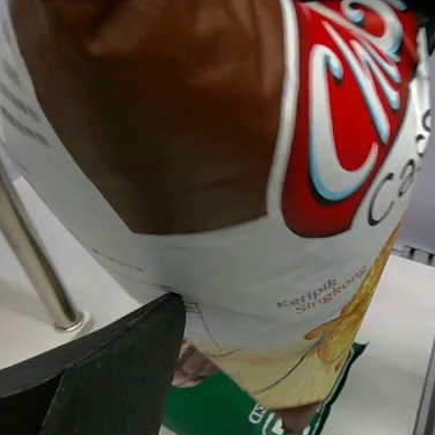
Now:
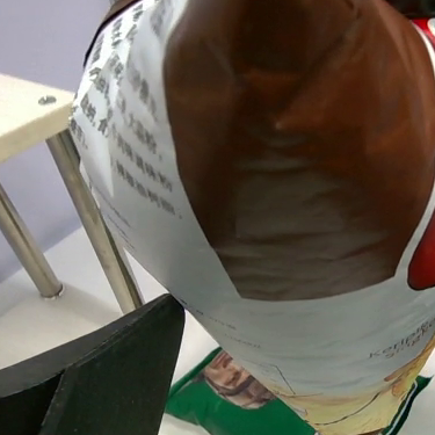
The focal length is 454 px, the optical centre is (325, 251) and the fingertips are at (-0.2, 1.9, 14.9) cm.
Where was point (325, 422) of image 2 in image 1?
[261, 389]
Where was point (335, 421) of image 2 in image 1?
[269, 387]
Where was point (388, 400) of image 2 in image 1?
[317, 365]
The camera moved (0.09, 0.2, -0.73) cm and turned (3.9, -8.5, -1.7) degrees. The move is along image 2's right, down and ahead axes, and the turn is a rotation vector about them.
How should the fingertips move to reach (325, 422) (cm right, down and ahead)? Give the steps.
In image 1: (261, 389)
Lens distortion: small
Corrected for the turn = (261, 389) rotated by (-3.9, 8.5, 1.7) degrees = (324, 421)
Parallax in x = 324 - 325 = -1 px, too small to triangulate
Depth by eye ~ 18.6 cm
Right of the camera = (x - centre x) * depth / focal length = (325 - 325) * 18.6 / 454 = 0.0 cm
Down from the camera = (y - centre y) * depth / focal length = (422 - 251) * 18.6 / 454 = 7.0 cm
Offset = (right, down, depth) - fingertips = (0.0, 7.0, 18.6) - (-0.2, 1.9, 14.9) = (0.2, 5.1, 3.7) cm
Would the fingertips close on that exact spot? no
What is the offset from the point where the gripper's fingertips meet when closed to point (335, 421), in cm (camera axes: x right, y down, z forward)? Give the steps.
In image 1: (269, 387)
Lens distortion: small
Corrected for the turn = (269, 387) rotated by (-3.9, 8.5, 1.7) degrees = (332, 419)
Parallax in x = 332 - 335 = -3 px, too small to triangulate
Depth by eye ~ 18.2 cm
Right of the camera = (x - centre x) * depth / focal length = (335 - 325) * 18.2 / 454 = 0.4 cm
Down from the camera = (y - centre y) * depth / focal length = (421 - 251) * 18.2 / 454 = 6.8 cm
Offset = (right, down, depth) - fingertips = (0.4, 6.8, 18.2) - (-0.2, 1.9, 14.9) = (0.6, 4.9, 3.3) cm
Would the fingertips close on that exact spot? no
